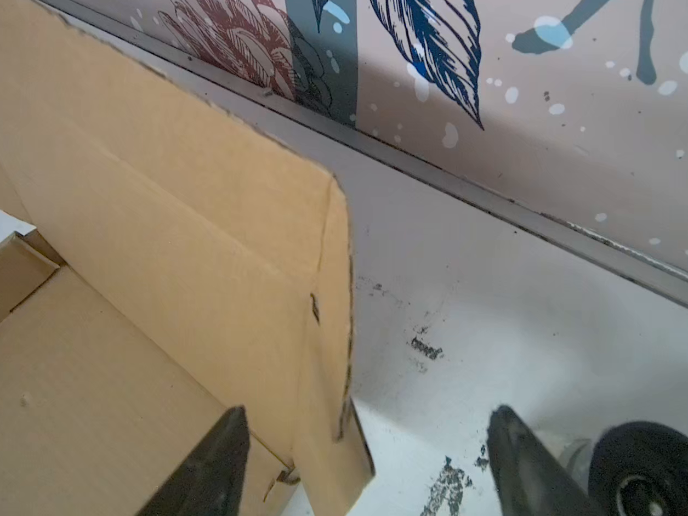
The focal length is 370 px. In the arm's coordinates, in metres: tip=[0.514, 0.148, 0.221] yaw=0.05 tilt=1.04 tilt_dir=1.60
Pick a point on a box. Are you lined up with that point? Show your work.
Box: pixel (33, 402)
Going straight down, the gripper lands at: (363, 430)
Error right in the image ≈ -0.247 m
Error up in the image ≈ 0.031 m
Image right, in the arm's axes = (cos(yaw), sin(yaw)) = (cos(0.05), sin(0.05)) = (0.999, 0.050)
Image up, in the arm's axes = (-sin(yaw), cos(yaw)) = (-0.050, 0.999)
Move = error right × image right + error up × image up = -0.247 × (0.999, 0.050) + 0.031 × (-0.050, 0.999) = (-0.248, 0.019) m
Goal = tip + move = (0.514, 0.148) + (-0.248, 0.019) = (0.266, 0.167) m
Length of the move = √((-0.248)² + 0.019²) = 0.249 m
Lined up (within 0.02 m)? 0.249 ≥ 0.02, so no
